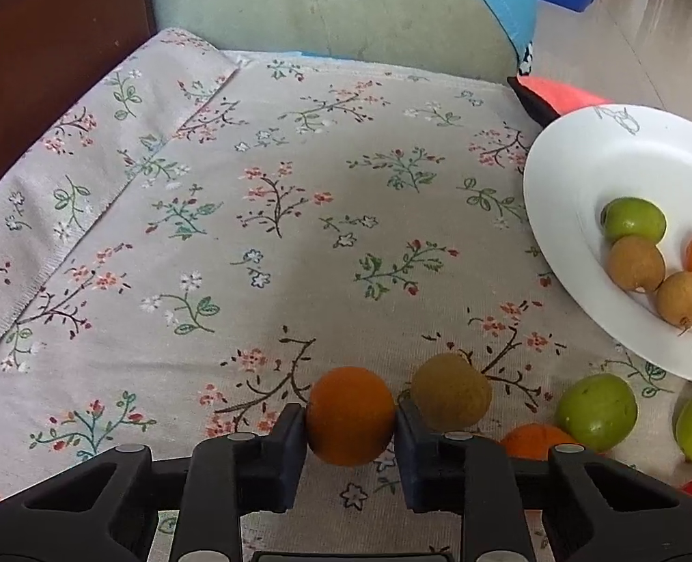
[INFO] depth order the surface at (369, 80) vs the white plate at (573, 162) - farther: the surface at (369, 80)
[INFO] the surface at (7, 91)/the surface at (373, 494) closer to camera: the surface at (373, 494)
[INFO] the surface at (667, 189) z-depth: 26.9 cm
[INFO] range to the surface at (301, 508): 16.6 cm
